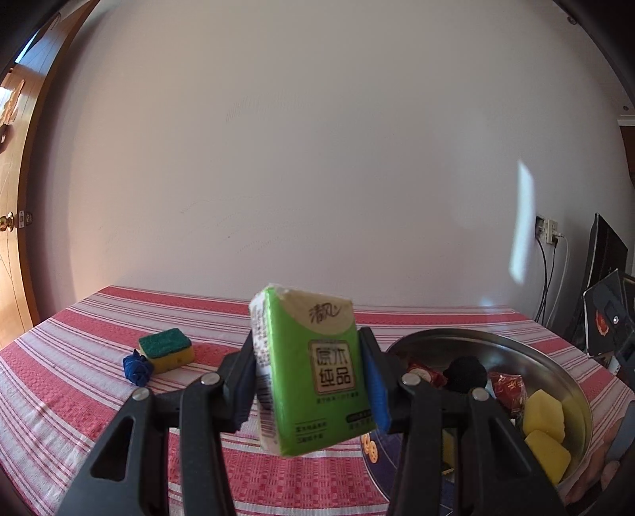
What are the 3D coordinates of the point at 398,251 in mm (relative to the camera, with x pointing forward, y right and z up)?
(555, 212, 51)

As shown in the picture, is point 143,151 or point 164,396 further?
point 143,151

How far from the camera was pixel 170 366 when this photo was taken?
275 mm

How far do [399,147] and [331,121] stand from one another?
168mm

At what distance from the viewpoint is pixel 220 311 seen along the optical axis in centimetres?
49.5

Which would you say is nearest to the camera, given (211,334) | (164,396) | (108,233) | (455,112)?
(164,396)

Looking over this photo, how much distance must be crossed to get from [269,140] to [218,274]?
33.4 cm

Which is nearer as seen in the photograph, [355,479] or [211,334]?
[355,479]

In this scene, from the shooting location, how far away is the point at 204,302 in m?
0.53

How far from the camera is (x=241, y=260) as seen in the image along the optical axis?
553 millimetres

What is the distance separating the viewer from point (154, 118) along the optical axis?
43.3 centimetres

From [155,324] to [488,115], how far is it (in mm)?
984

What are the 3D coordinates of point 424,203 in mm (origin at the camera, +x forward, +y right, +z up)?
(521, 274, 164)

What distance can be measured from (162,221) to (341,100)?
512 mm

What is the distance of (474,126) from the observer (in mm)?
456

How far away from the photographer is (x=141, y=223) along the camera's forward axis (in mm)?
515

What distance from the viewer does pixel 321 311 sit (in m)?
0.10

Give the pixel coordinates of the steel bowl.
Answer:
(572, 381)
